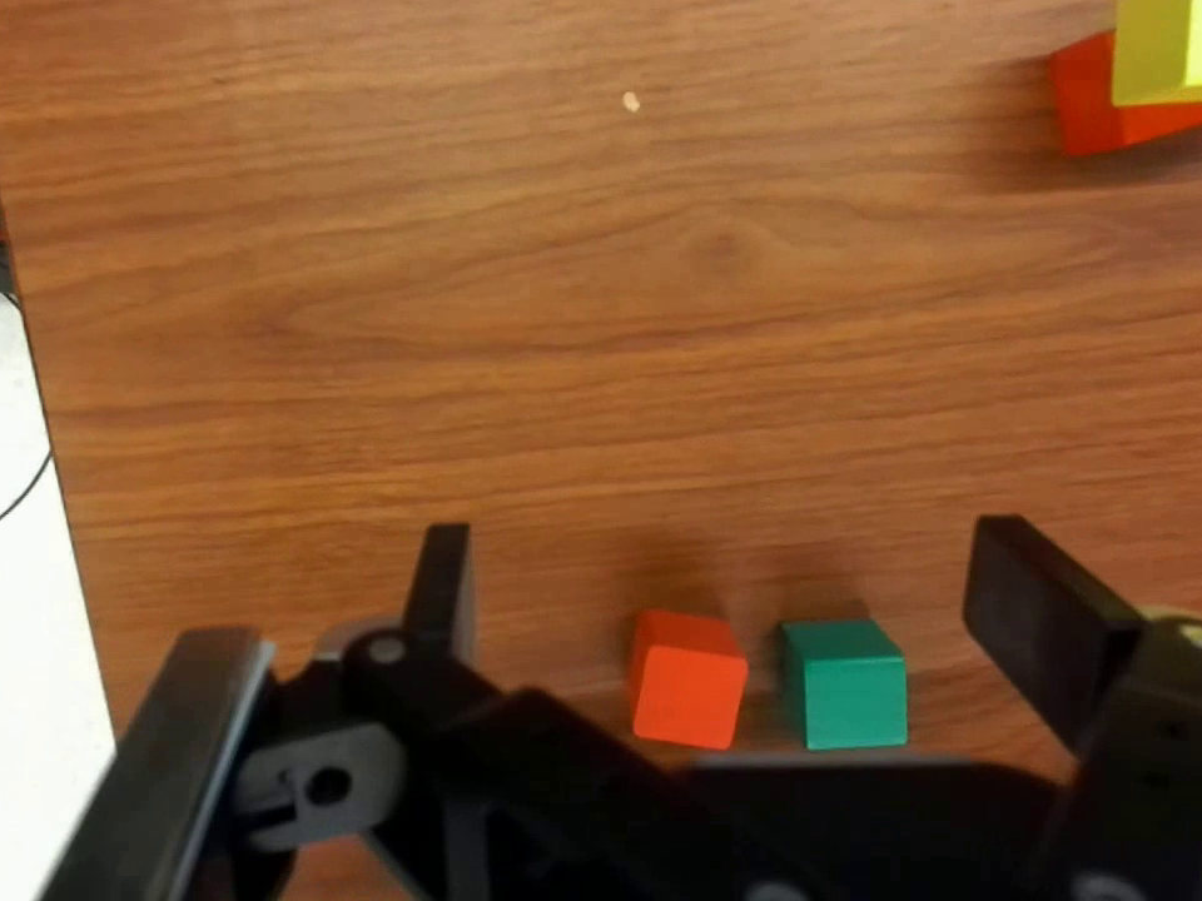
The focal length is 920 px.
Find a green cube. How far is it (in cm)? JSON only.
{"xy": [855, 702], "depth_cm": 26.8}
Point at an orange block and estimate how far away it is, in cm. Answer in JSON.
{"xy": [690, 696], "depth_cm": 26.5}
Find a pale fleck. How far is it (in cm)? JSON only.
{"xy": [630, 101], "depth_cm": 26.7}
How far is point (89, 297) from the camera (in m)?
0.277
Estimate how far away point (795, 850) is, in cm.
7.7
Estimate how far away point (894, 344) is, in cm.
27.9
